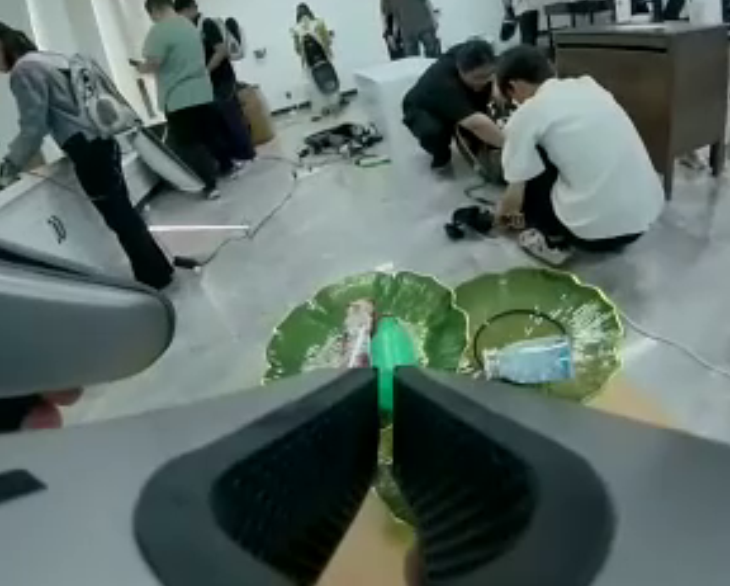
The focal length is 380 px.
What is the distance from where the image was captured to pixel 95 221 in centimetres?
182.9

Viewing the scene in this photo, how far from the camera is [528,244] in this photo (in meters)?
1.431

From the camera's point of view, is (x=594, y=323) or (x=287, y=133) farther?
(x=287, y=133)

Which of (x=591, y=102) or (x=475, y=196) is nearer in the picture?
(x=591, y=102)

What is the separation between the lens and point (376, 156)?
2823 millimetres

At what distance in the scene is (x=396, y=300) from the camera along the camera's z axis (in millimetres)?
368

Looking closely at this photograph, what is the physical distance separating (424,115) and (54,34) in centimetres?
287.4

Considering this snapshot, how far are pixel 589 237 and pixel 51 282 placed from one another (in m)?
1.284

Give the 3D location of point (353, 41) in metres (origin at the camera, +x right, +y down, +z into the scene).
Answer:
(-0.208, -3.499, 4.629)

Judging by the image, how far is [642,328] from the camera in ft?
3.413

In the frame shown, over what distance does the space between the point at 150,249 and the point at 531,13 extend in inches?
182.03

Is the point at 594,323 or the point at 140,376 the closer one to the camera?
the point at 594,323

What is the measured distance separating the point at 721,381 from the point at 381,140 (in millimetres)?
2913

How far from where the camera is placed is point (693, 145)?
1277 millimetres

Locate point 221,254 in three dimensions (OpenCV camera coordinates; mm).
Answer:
(-821, -193, 2156)

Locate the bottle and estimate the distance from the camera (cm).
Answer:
(389, 346), 30.6 cm

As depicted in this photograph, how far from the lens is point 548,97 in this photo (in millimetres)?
1053

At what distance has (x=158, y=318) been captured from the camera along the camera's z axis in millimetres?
109
